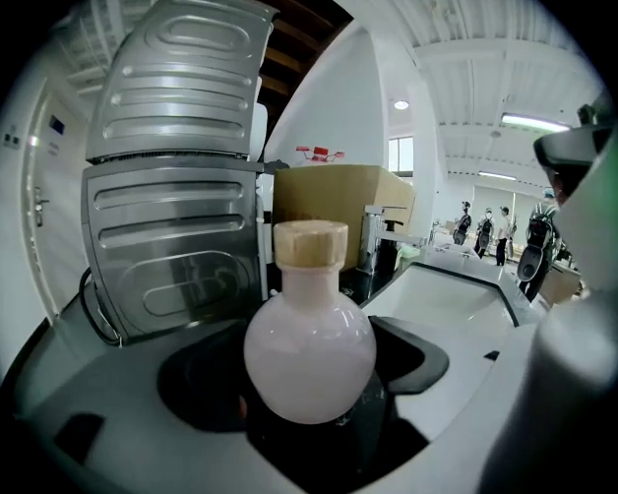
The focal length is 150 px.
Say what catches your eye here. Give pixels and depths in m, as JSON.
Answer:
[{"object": "stacked steel appliance", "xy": [171, 239], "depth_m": 0.304}, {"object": "bottle", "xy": [310, 352], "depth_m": 0.063}]

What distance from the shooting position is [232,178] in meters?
0.374

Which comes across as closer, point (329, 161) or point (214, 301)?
point (214, 301)

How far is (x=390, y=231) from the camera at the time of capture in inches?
13.22

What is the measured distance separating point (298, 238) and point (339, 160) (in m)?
0.644

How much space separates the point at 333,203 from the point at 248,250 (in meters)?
0.313

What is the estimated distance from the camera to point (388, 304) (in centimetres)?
25.4

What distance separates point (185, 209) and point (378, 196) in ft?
1.710

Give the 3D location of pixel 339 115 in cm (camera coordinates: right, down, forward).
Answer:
(24.5, -107.8, 96.8)

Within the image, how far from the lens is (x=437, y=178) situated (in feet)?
3.922

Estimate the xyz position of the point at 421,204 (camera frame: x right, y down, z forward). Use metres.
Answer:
(1.189, -0.452, 1.316)

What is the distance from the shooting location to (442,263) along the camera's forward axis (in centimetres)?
46.1

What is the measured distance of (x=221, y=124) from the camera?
305 mm

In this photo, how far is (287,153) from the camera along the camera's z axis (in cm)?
157.2

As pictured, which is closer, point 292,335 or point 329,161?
point 292,335

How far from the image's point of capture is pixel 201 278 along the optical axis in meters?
0.372

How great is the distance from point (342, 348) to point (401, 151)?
17.612 ft

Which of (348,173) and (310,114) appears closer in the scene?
(348,173)
